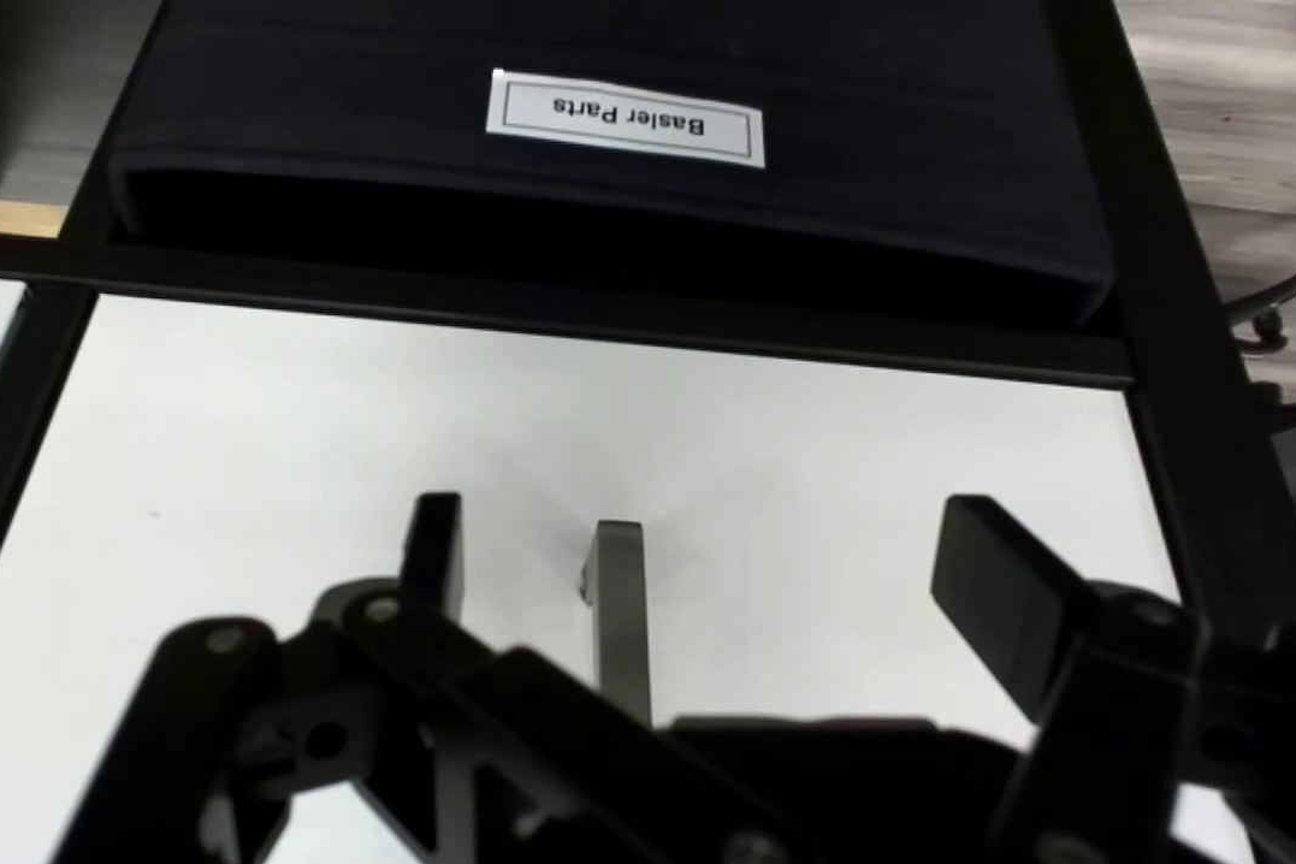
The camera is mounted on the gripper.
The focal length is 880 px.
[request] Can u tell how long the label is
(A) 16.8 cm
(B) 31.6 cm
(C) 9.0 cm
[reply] (C) 9.0 cm
